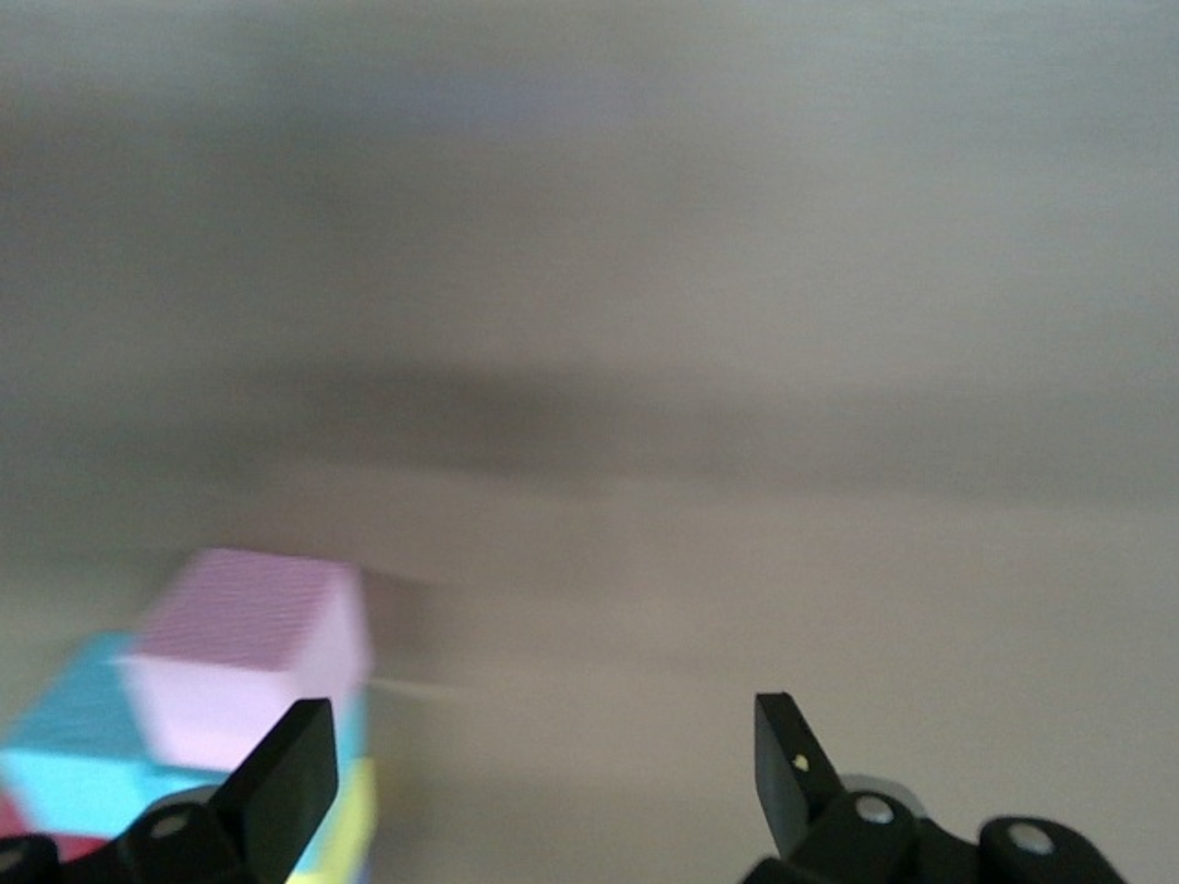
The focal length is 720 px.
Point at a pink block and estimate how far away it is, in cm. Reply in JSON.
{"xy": [251, 634], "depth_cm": 26.2}
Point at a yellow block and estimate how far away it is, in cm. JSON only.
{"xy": [350, 837], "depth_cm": 37.0}
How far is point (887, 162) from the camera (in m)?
0.20
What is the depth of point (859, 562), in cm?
27.0
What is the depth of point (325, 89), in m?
0.20
